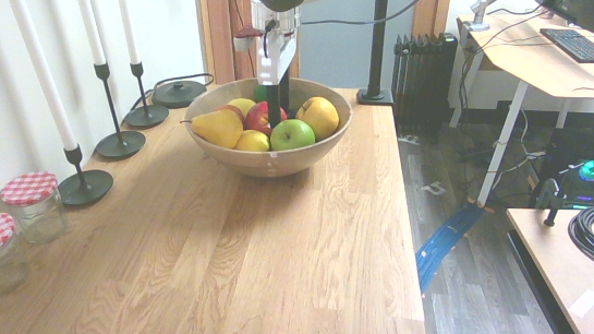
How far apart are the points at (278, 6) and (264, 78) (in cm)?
13.8
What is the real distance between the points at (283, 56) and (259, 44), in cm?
6.9
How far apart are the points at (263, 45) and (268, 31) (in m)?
0.03
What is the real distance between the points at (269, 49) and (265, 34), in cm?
2.6
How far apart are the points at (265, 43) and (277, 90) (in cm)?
10.3
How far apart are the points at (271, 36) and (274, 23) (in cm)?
3.3
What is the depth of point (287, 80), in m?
0.85
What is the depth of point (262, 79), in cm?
71.1
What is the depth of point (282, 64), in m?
0.74
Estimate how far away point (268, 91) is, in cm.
76.2
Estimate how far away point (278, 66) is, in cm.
70.6
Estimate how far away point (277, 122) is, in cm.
79.7
